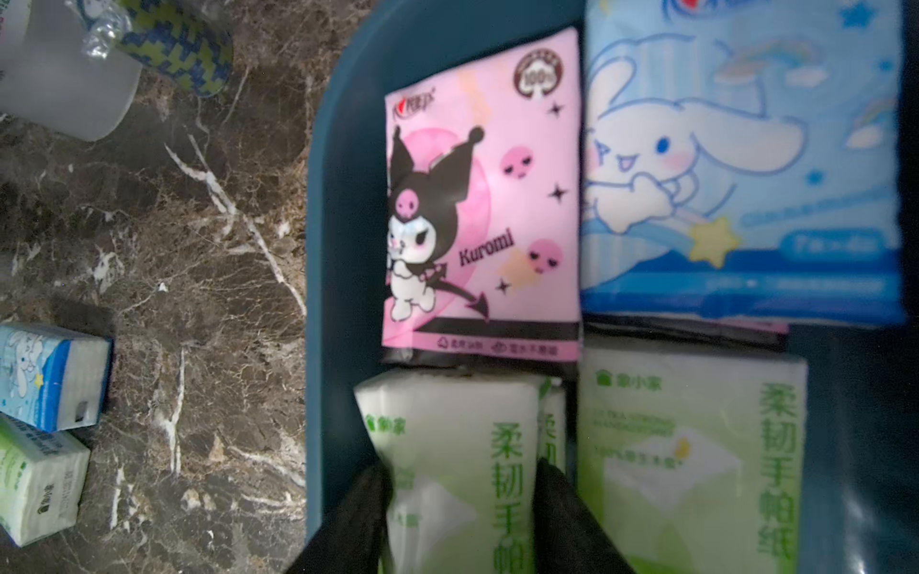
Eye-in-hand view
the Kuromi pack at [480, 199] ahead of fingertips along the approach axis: 20mm
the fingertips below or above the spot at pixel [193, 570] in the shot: above
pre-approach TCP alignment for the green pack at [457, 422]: right 0mm and up 30mm
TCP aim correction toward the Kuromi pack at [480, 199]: right 6mm and up 72mm
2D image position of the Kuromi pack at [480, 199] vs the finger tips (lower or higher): higher
